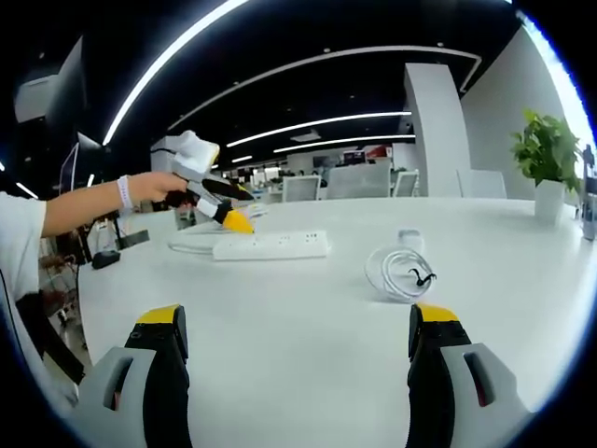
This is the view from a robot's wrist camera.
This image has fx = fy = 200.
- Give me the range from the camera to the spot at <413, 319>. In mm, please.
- Approx. 87 mm.
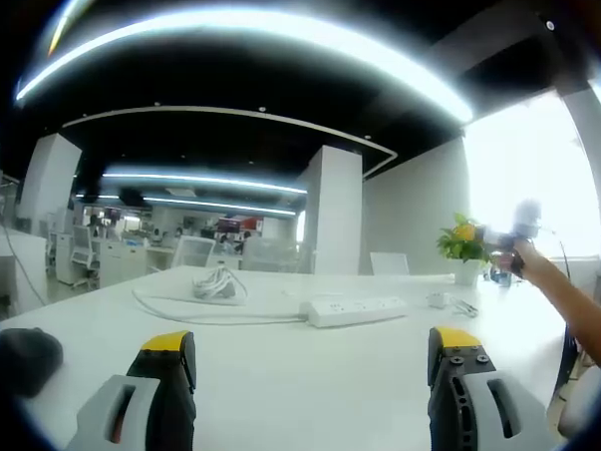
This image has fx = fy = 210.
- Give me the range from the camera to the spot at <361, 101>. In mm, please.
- Approx. 2091 mm.
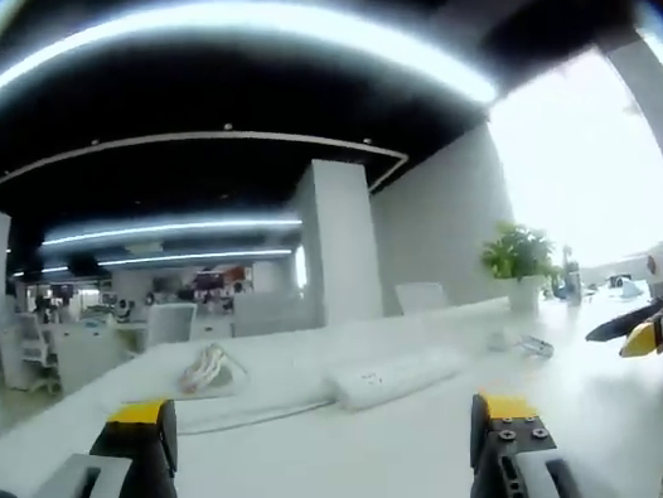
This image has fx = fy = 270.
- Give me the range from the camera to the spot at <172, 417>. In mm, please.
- Approx. 81 mm.
